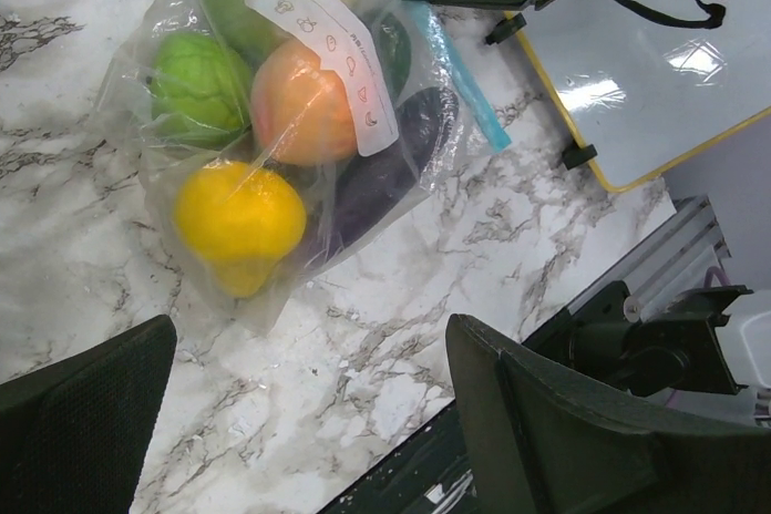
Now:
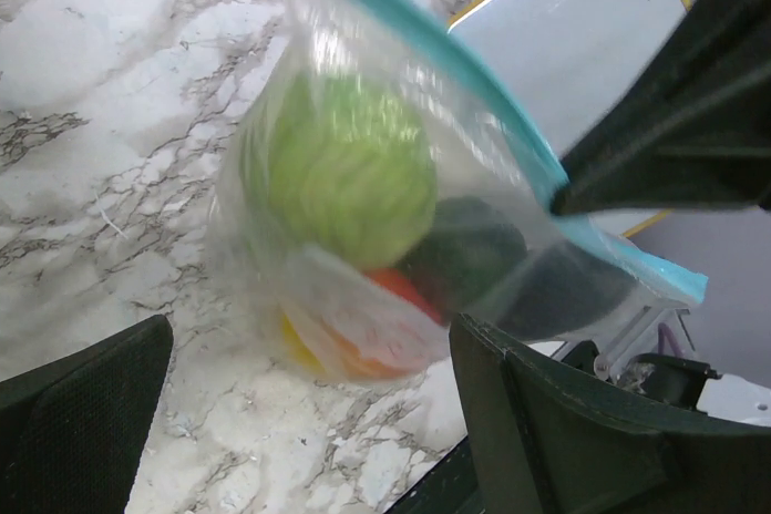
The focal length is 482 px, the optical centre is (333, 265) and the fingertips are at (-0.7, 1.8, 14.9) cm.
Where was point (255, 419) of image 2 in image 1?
[264, 347]
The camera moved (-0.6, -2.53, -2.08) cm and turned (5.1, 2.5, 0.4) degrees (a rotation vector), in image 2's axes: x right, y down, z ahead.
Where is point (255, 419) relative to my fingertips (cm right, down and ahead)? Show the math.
In image 1: (264, 347)
Lens distortion: small
Corrected for the turn = (264, 347) rotated by (-5.1, -2.5, -0.4) degrees = (242, 393)
Shift in y = 393 − 419 = -26 px
Pixels from centre = 393 − 265 = 128 px
Depth = (focal length × move down − pixels from centre × move ahead) / shift = (482 × (-2.53) − 128 × (-2.08)) / (-26) = (-1219.46 − (-266.24)) / (-26) = -953.22 / (-26) = 36.7 cm
Right of the camera = (x − centre x) × depth / focal length = (255 − 333) × 36.7 / 482 = -5.9 cm
Down from the camera = (y − centre y) × depth / focal length = (419 − 265) × 36.7 / 482 = 11.7 cm
Offset = (right, down, depth) − fingertips = (-5.9, 11.7, 36.7) − (-0.7, 1.8, 14.9) = (-5.2, 9.9, 21.8) cm
Would the fingertips close on that exact spot? no
